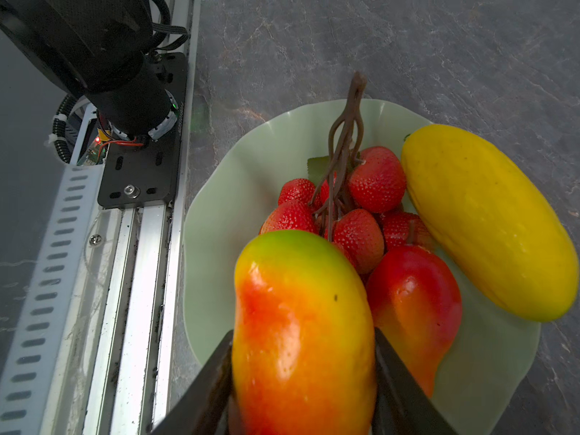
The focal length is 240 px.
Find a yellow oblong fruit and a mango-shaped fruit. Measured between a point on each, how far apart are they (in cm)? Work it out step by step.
Yellow oblong fruit: pixel (492, 219), depth: about 12.3 cm
Mango-shaped fruit: pixel (303, 342), depth: about 6.6 cm
Difference across the image: about 9.9 cm
Depth difference = 12.3 - 6.6 = 5.7 cm
Straight-line distance = sqrt(difference across the image^2 + depth difference^2) = sqrt(9.9^2 + 5.7^2) = 11.4 cm
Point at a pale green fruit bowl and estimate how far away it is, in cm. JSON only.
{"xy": [484, 366], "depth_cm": 13.5}
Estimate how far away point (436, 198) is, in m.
0.143
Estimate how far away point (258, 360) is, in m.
0.068
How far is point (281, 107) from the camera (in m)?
0.289
